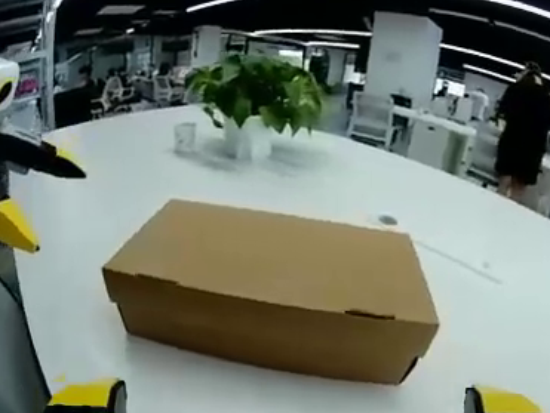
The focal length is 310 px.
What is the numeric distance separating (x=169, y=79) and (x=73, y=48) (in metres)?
2.273

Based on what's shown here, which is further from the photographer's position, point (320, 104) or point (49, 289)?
point (320, 104)

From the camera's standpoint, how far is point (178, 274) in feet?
0.829

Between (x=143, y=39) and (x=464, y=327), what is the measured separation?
6.926 meters

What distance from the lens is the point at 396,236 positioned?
345 millimetres

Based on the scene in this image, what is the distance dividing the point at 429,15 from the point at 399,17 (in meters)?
0.572

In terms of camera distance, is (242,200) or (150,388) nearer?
(150,388)

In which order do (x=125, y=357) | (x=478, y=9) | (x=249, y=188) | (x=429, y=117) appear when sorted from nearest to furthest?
(x=125, y=357), (x=249, y=188), (x=429, y=117), (x=478, y=9)

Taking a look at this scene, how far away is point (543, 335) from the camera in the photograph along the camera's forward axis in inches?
11.82

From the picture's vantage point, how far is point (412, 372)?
0.267 metres

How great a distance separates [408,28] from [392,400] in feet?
19.816

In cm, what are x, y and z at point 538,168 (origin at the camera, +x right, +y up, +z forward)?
(227.8, 41.8, 201.4)

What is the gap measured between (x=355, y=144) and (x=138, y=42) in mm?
6101

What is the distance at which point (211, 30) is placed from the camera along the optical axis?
18.506 feet

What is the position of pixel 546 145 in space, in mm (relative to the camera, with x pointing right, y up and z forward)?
(2317, 617, 1931)

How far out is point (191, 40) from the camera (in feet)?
19.253

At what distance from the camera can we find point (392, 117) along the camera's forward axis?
10.271 ft

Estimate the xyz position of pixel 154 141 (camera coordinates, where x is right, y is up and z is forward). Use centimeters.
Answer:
(-42.0, 23.5, 103.2)

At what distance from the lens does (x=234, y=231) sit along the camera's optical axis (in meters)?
0.326

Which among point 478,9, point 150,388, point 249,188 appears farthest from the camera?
point 478,9

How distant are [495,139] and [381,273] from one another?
3.112m

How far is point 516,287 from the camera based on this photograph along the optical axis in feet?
1.330

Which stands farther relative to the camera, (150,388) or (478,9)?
(478,9)
